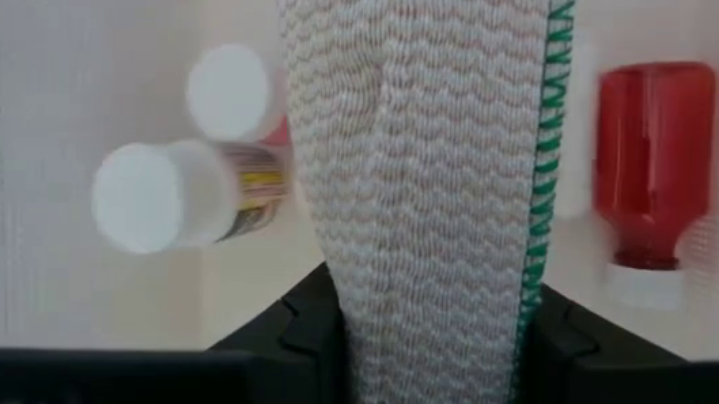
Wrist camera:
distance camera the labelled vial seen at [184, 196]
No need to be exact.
8 in
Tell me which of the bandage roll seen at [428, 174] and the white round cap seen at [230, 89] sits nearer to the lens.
The bandage roll
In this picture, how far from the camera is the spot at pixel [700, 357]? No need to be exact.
8 in
